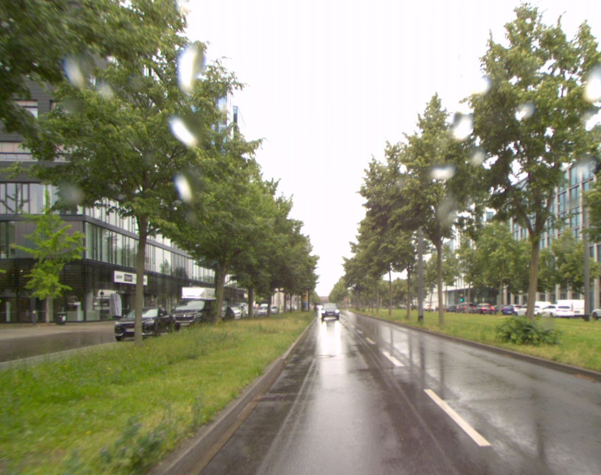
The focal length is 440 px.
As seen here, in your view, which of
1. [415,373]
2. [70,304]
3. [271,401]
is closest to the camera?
[271,401]

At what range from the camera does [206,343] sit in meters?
15.3

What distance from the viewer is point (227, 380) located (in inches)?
337

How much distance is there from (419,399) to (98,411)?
5.29 meters

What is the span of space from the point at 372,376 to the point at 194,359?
448cm

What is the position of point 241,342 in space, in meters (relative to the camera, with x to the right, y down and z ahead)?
(-2.06, 3.84, 15.91)

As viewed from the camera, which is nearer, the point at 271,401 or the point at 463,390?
the point at 271,401

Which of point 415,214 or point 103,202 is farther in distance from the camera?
point 415,214

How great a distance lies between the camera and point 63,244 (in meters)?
34.3

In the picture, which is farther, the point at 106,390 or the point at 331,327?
the point at 331,327

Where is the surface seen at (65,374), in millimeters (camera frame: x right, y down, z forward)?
(-4660, 2797, 9163)

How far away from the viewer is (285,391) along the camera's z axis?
8301mm

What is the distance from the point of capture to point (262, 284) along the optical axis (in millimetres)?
29816

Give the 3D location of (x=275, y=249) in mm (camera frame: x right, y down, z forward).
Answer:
(-1461, 957, 29751)

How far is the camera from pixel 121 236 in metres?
43.7

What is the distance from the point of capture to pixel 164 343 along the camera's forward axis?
1610 centimetres

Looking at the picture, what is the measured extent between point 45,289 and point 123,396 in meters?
29.6

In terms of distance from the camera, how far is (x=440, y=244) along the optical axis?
2291 cm

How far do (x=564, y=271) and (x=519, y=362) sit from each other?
4593 centimetres

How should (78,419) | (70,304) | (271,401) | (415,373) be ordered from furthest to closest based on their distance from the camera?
1. (70,304)
2. (415,373)
3. (271,401)
4. (78,419)

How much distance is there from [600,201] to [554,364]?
16.3 m

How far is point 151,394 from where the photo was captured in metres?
7.42

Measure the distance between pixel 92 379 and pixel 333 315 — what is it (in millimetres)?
37550
